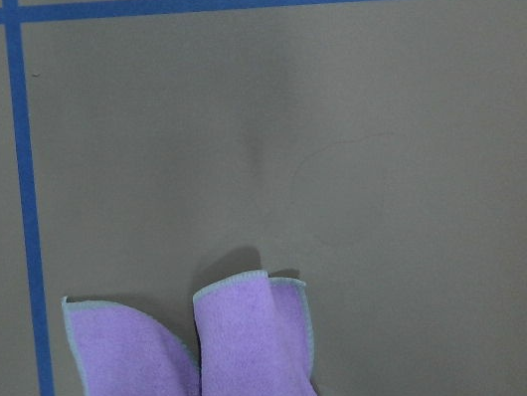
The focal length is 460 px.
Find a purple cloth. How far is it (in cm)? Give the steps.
Pixel: (141, 380)
Opposite edges: (83, 381), (313, 347)
Apparent size = sqrt((313 - 83)^2 + (381 - 347)^2) = 232 px
True size ≈ 15.7 cm
Depth = focal length * true size / apparent size = 460 * 15.7 / 232 = 31.1 cm
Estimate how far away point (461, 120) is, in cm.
29.7
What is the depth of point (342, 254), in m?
0.307
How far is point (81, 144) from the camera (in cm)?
29.9
